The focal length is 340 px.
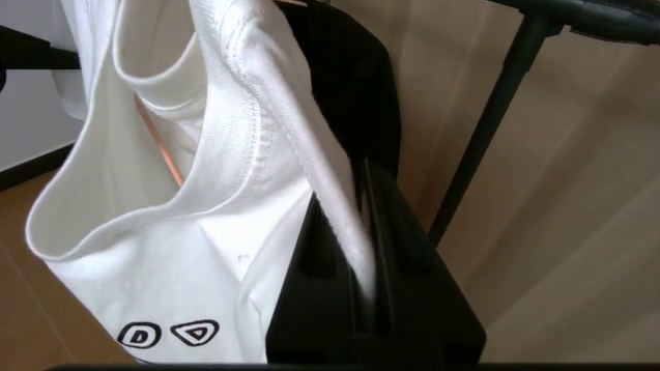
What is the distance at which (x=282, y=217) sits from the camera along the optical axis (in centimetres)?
14.7

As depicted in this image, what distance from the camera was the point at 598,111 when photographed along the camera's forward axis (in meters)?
0.502

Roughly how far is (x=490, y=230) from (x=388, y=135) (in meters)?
0.370

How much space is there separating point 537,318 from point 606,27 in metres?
0.764

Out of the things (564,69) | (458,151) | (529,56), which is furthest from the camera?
(458,151)

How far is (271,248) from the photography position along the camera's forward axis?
14.7 centimetres

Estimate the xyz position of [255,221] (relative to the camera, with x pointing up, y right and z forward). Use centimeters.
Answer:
(-1.6, -3.4, 15.3)

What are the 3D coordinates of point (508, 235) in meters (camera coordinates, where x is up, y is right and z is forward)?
(-0.109, 0.387, 0.730)

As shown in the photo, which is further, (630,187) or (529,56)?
(630,187)

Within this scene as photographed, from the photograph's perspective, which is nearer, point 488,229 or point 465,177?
point 465,177

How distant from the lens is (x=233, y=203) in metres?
0.151

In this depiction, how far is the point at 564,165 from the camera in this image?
0.575 m

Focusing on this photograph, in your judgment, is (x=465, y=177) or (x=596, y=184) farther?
(x=596, y=184)

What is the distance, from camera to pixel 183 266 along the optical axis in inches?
7.02

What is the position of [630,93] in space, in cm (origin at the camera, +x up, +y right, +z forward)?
(12.9, 42.2, 46.9)

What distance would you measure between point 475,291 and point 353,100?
0.652 meters

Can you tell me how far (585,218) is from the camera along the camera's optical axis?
59.8cm

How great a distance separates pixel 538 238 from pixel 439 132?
0.298 meters

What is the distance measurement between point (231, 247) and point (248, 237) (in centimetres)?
1.3

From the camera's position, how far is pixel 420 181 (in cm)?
82.2

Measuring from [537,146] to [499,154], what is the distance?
0.067 m

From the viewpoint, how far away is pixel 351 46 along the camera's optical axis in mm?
509

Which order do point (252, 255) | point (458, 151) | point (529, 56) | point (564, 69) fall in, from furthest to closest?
1. point (458, 151)
2. point (564, 69)
3. point (529, 56)
4. point (252, 255)
